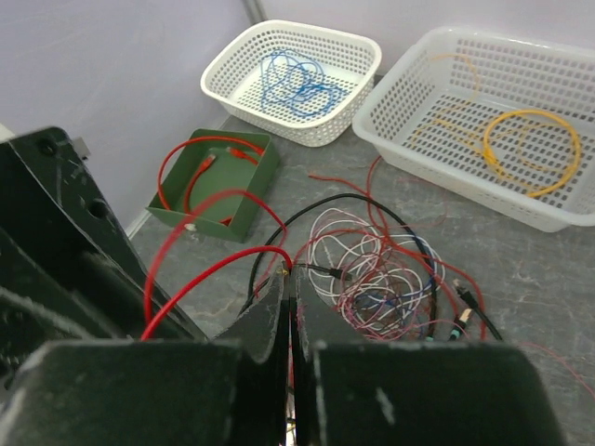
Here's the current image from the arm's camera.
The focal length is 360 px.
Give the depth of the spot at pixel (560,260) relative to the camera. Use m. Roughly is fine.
0.47 m.
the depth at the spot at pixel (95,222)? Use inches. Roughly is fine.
6 in.
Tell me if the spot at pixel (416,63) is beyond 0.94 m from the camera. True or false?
False.
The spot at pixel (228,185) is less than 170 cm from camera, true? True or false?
True.
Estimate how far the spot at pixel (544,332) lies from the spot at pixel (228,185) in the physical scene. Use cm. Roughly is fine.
55 cm.
